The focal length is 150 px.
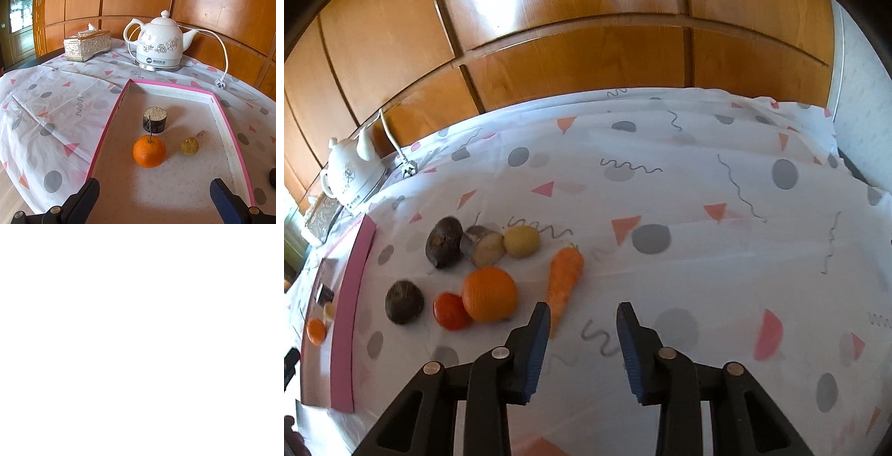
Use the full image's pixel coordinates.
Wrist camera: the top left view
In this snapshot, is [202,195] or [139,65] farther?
[139,65]

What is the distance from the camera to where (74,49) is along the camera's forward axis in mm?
475

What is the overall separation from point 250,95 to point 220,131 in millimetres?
288

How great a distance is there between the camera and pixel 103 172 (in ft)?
0.54

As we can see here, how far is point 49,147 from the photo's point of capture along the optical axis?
0.19 m

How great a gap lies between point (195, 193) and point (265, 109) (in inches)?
13.54

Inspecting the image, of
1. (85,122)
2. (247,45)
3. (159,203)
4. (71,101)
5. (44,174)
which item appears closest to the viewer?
(159,203)

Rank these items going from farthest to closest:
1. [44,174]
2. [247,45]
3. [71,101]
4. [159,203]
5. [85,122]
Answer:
1. [247,45]
2. [71,101]
3. [85,122]
4. [44,174]
5. [159,203]

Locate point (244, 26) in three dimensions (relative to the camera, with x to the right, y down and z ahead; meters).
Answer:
(0.332, -0.310, 0.331)

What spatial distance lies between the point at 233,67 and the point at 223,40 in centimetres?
10.4

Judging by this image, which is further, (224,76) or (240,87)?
(240,87)

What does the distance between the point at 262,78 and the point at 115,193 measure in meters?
0.56

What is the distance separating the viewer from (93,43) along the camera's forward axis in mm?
494

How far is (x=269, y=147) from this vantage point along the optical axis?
221 millimetres

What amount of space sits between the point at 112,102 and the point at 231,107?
28.3 centimetres

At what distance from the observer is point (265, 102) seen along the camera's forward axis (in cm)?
35.8

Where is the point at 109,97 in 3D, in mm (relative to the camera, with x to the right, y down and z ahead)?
(-60, -32, 304)

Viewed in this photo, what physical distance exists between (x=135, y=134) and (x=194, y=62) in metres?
0.40

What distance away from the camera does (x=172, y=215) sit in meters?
0.12

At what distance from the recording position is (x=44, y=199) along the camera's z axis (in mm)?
138

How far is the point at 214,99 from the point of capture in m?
0.28

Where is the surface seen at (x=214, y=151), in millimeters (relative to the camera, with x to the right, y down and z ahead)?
(117, 59, 198)

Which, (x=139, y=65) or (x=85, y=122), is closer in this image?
(x=85, y=122)
